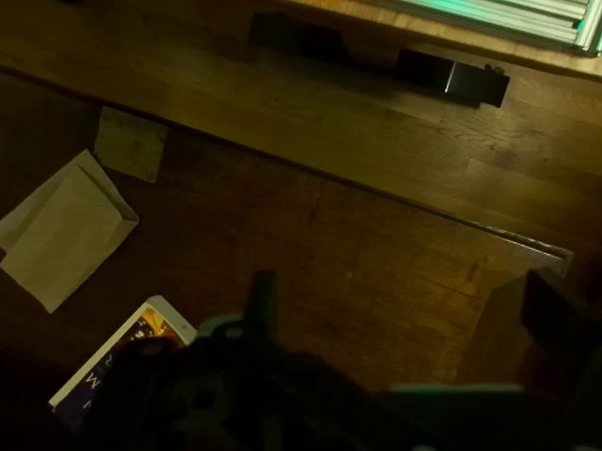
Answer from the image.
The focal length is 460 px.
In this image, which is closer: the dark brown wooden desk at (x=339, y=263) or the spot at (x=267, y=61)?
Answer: the dark brown wooden desk at (x=339, y=263)
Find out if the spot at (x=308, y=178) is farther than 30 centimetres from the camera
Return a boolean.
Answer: true
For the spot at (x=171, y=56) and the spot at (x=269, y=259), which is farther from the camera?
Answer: the spot at (x=171, y=56)
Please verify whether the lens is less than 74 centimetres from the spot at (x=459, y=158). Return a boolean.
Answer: false
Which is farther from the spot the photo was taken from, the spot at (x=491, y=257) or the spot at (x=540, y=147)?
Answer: the spot at (x=540, y=147)
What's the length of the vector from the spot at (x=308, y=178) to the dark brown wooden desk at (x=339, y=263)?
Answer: ~10 centimetres
